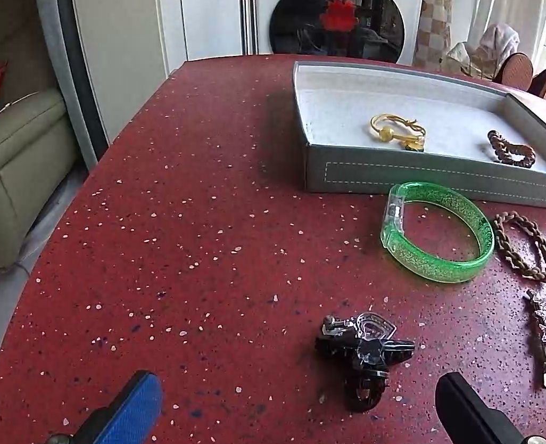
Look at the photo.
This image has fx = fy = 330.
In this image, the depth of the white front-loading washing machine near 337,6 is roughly 0.97 m.
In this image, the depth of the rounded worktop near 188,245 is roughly 0.19 m.
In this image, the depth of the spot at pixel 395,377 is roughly 0.12 m.
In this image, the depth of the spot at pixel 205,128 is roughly 0.30 m.
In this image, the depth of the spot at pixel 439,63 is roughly 1.13 m.
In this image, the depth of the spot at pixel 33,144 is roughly 0.77 m.
